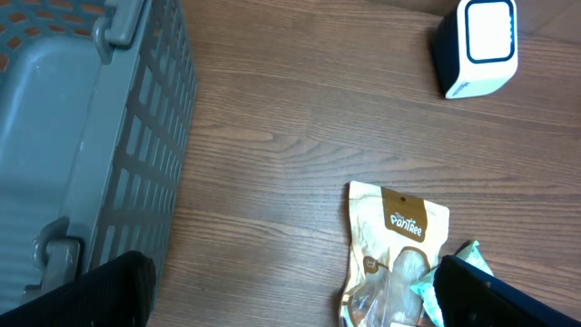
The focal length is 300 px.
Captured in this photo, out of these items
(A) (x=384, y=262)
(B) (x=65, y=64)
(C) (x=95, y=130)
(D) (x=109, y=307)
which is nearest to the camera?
(D) (x=109, y=307)

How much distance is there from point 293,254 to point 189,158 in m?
0.191

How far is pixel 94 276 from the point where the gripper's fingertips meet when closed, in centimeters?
5.4

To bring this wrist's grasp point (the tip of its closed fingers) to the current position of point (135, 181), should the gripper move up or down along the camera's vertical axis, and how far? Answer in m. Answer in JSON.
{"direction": "up", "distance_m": 0.022}

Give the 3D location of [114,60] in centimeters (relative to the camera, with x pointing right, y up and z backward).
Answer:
(-9.9, 5.8, -16.3)

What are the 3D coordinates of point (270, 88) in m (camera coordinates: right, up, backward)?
(-0.032, 0.111, -0.433)

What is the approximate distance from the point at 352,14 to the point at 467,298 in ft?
1.583

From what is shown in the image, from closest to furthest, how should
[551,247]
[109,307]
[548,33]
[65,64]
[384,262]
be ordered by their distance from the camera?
[109,307] → [384,262] → [65,64] → [551,247] → [548,33]

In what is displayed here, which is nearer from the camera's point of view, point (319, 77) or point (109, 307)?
point (109, 307)

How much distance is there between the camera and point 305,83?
0.440 m

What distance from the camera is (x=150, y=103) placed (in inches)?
8.55

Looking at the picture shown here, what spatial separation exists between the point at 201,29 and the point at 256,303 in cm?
39.7

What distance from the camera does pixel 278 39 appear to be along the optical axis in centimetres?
45.0

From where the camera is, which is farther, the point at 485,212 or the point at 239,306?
the point at 485,212

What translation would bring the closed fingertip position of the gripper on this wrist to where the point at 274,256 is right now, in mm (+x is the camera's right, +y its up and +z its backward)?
(-22, -87, -292)

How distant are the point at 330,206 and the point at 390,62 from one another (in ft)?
0.808

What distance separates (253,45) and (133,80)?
0.308 metres

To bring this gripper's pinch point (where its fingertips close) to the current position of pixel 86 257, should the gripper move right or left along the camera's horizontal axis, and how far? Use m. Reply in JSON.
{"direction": "left", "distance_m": 0.098}

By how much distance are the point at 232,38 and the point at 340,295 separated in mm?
397

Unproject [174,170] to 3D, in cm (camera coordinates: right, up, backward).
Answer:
(-13.5, -0.7, -33.8)

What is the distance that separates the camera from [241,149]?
411mm

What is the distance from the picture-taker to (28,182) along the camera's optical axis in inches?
14.29

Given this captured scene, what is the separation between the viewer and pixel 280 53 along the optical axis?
17.55 inches

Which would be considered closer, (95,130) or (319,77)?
(95,130)

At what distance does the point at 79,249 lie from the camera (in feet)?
0.429

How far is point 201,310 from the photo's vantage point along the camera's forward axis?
366mm

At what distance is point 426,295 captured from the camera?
36.0cm
